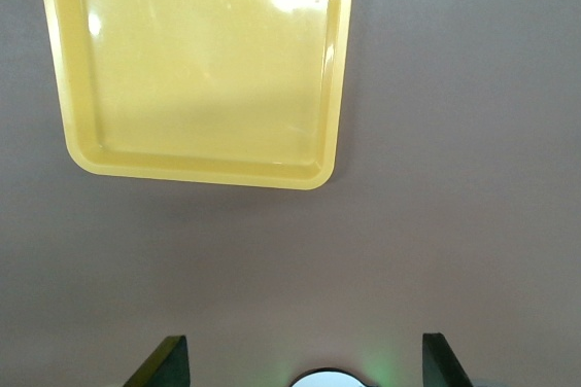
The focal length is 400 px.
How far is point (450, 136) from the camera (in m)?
0.531
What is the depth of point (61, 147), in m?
0.517
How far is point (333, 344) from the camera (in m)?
0.654
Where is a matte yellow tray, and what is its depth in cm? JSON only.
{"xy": [200, 58], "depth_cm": 48.6}
